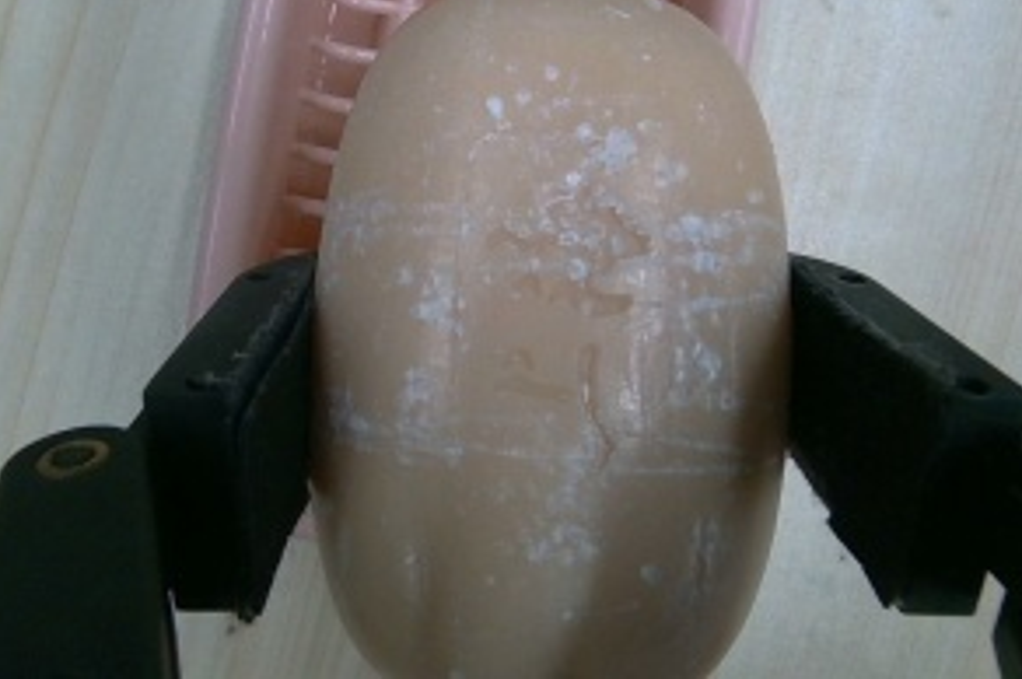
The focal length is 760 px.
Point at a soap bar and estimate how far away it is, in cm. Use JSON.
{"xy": [554, 281], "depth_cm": 7.5}
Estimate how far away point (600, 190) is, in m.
0.076
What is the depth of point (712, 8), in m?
0.128
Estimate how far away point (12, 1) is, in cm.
15.8
